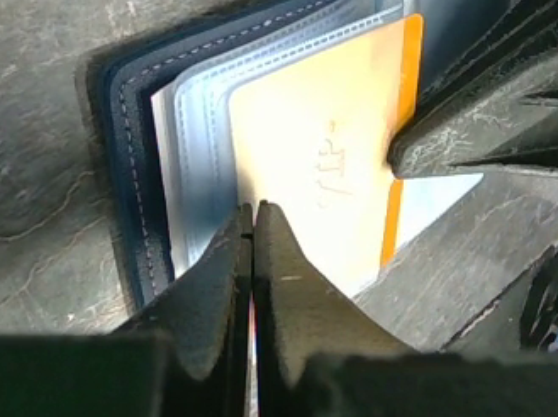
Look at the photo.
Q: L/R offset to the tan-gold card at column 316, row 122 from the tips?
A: 1.5cm to the right
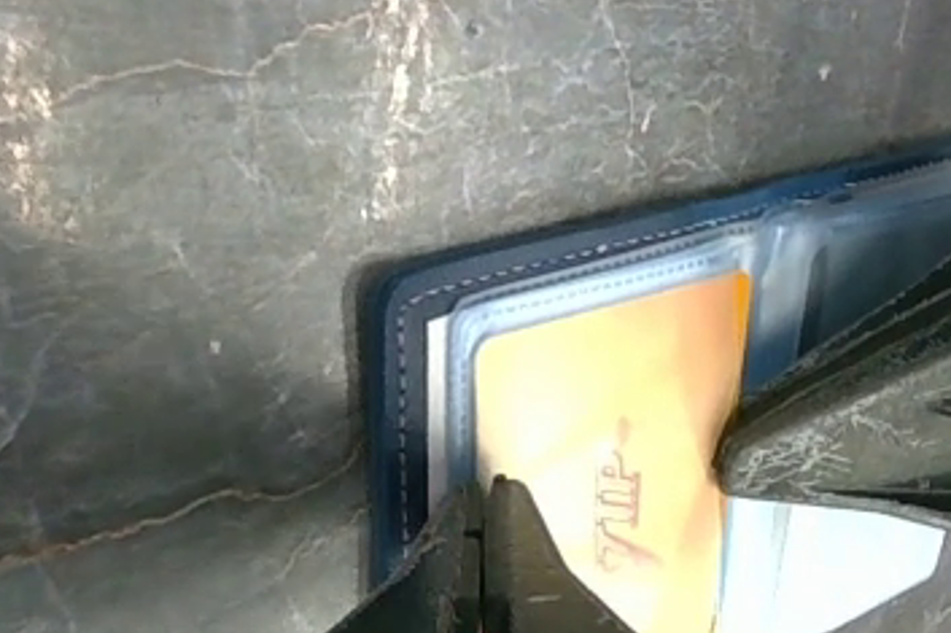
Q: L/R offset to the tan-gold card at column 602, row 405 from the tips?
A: 1.8cm to the right
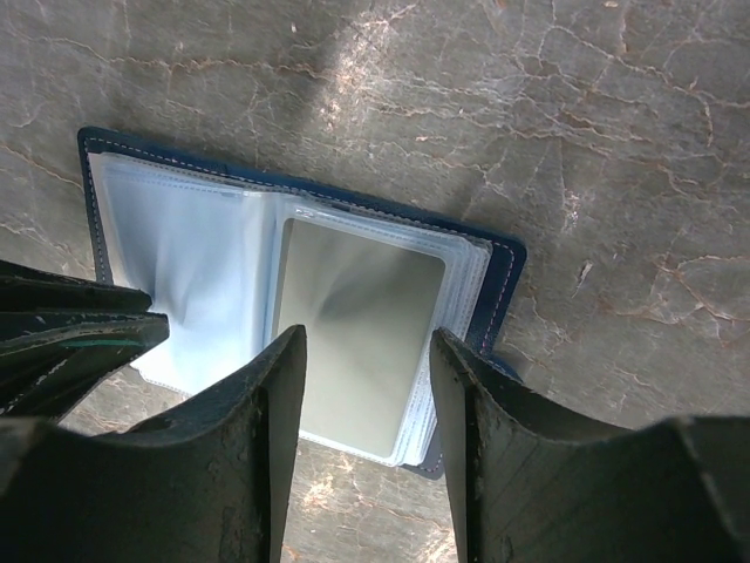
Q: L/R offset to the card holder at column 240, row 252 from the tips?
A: 4.5cm to the left
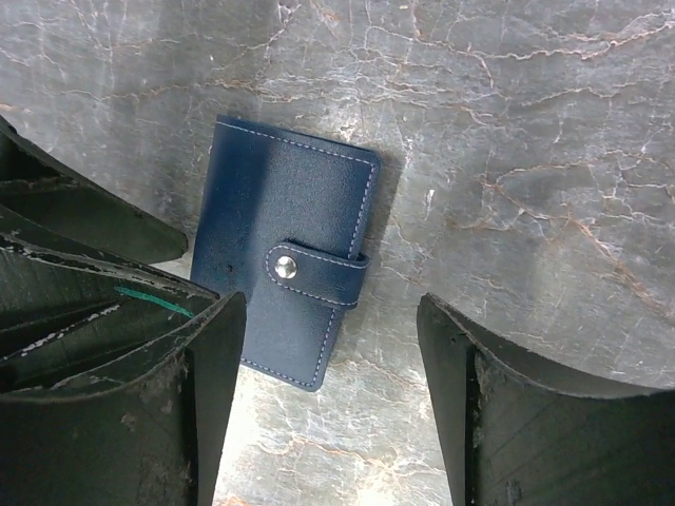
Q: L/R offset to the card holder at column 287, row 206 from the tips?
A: 1.7cm to the left
